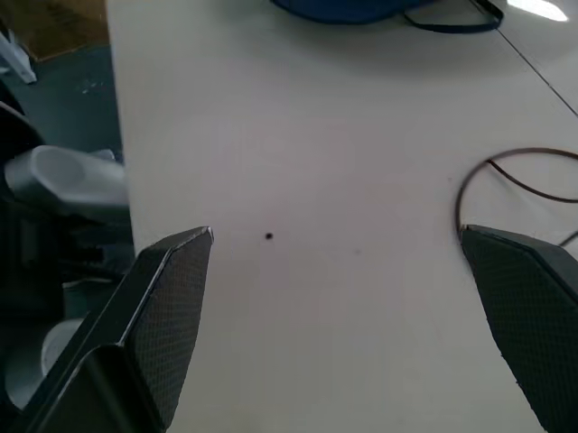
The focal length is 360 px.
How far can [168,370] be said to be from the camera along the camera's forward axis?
0.227ft

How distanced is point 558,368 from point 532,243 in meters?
0.026

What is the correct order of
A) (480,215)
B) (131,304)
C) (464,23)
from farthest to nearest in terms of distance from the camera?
1. (464,23)
2. (480,215)
3. (131,304)

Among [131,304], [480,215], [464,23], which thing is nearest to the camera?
[131,304]

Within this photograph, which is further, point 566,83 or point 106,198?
point 106,198

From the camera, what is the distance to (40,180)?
43.0cm

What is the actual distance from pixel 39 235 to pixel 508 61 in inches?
21.26

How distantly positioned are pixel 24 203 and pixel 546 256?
51.3cm

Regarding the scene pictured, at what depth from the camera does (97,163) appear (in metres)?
0.498

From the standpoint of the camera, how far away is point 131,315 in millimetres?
60

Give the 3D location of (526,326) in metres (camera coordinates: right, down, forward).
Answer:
(0.051, 0.023, 0.074)

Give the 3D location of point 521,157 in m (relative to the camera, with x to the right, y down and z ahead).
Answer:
(0.194, -0.048, 0.288)

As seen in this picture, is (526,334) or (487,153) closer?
(526,334)

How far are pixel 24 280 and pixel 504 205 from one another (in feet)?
1.522

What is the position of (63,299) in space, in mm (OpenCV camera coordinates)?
(-272, 103, 435)

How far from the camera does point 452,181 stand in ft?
0.903

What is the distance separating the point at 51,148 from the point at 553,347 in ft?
1.771

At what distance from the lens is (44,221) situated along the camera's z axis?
1.433 ft

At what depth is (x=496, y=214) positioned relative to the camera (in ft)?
0.862

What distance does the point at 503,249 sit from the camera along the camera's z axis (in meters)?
0.083

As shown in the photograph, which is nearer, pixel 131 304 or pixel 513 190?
pixel 131 304

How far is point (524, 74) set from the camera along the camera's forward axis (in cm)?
33.2

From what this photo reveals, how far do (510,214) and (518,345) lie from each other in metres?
0.222
